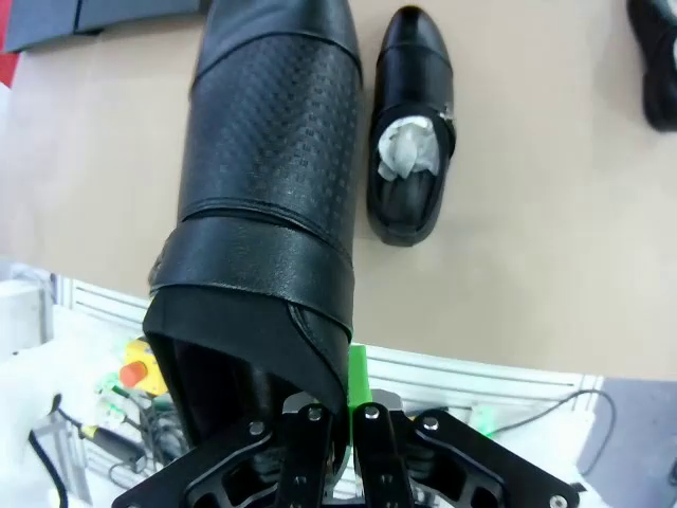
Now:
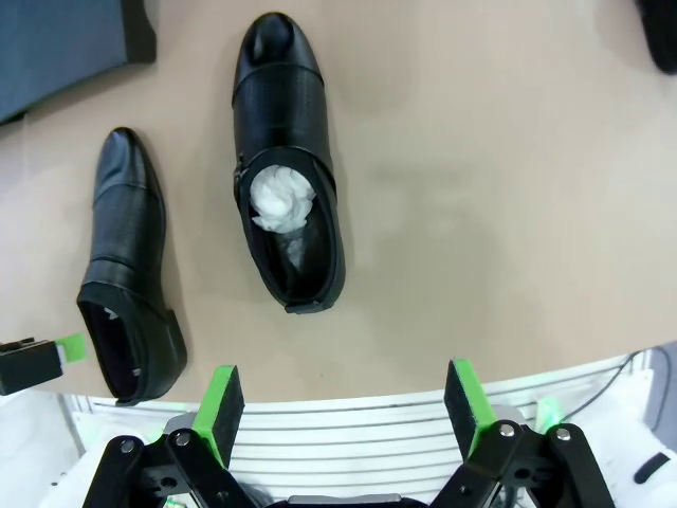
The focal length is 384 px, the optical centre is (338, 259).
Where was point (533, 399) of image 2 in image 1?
[469, 404]
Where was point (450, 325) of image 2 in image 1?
[398, 289]
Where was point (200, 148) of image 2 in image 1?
hidden
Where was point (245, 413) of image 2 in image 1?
hidden
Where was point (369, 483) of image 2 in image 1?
hidden
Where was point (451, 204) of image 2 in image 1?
hidden
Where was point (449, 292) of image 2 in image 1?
[403, 260]
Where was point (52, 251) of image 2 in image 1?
[89, 147]
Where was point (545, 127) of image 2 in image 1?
[522, 144]
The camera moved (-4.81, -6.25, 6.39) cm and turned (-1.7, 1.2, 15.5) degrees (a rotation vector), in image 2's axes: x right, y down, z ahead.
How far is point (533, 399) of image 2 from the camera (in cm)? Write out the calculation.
In image 1: (469, 404)
Lens distortion: too large to triangulate
Depth ≈ 51.5 cm
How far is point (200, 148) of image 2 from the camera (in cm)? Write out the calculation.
In image 1: hidden, so can't triangulate
Depth ≈ 35.7 cm
